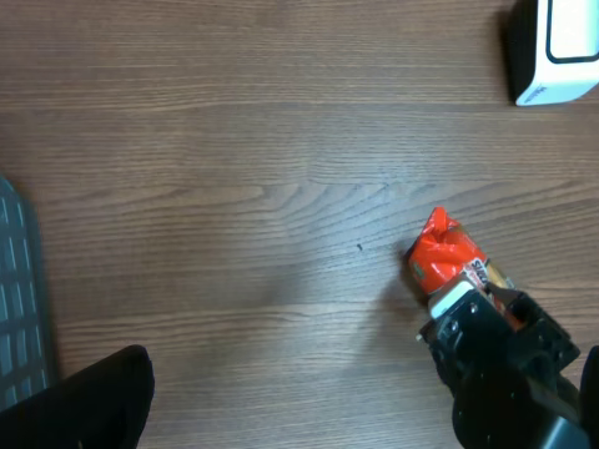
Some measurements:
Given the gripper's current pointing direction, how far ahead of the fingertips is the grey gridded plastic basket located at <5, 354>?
Approx. 14.2 cm
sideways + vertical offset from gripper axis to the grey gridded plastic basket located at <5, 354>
Left: 24.8 cm; down: 13.4 cm
